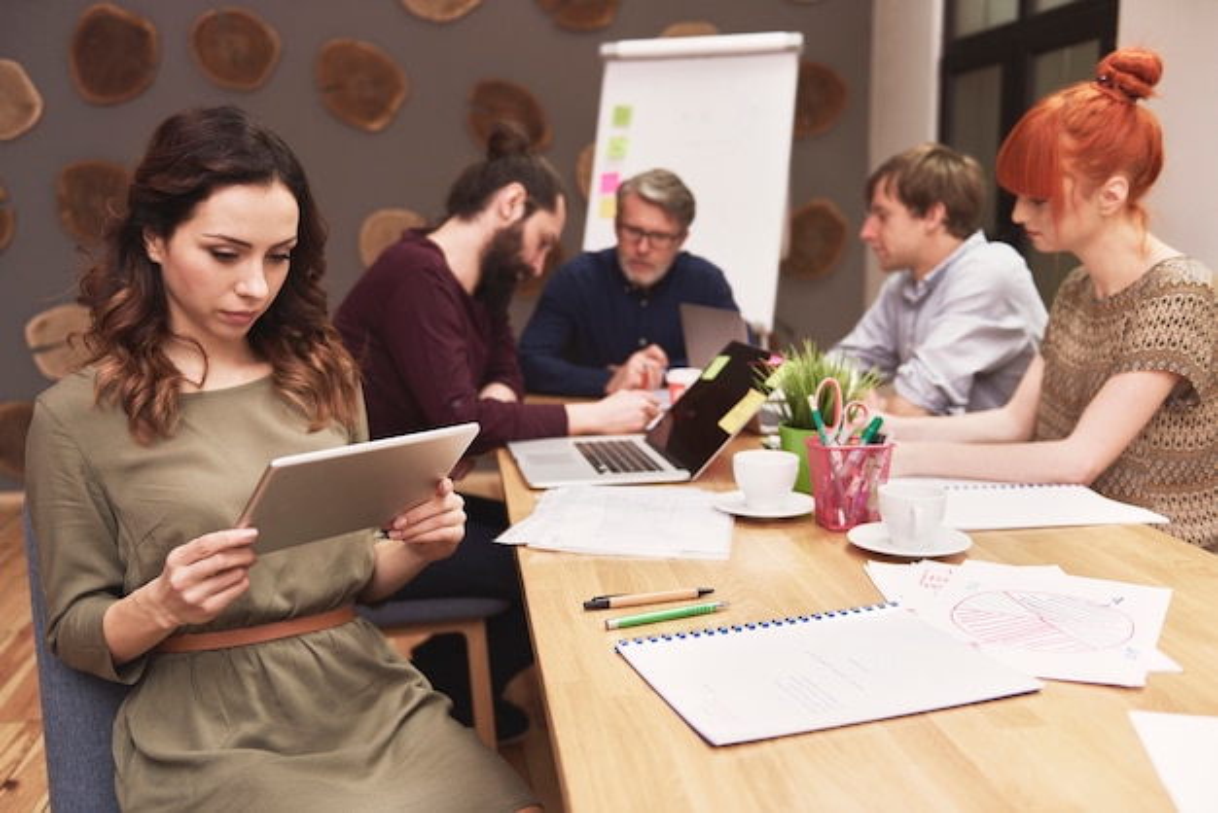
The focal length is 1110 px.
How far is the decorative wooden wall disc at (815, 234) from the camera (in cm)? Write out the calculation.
Opposite edges: (815, 198), (815, 279)
Real size ≈ 32.8 cm
Size in pixels = 279 − 198 = 81 px
Depth = focal length × real size ÷ size in pixels = 1110 × 32.8 ÷ 81 = 449.5 cm
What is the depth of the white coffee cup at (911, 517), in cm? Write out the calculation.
Opposite edges: (911, 479), (911, 548)
Real size ≈ 7.9 cm
Size in pixels = 548 − 479 = 69 px
Depth = focal length × real size ÷ size in pixels = 1110 × 7.9 ÷ 69 = 127.1 cm
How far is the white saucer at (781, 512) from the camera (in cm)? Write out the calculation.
Opposite edges: (714, 505), (814, 507)
Real size ≈ 13.0 cm
Size in pixels = √((814 − 714)² + (507 − 505)²) = 100 px
Depth = focal length × real size ÷ size in pixels = 1110 × 13.0 ÷ 100 = 144.3 cm
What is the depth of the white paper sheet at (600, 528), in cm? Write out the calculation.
Opposite edges: (495, 540), (731, 544)
Real size ≈ 30.2 cm
Size in pixels = √((731 − 495)² + (544 − 540)²) = 236 px
Depth = focal length × real size ÷ size in pixels = 1110 × 30.2 ÷ 236 = 142.0 cm
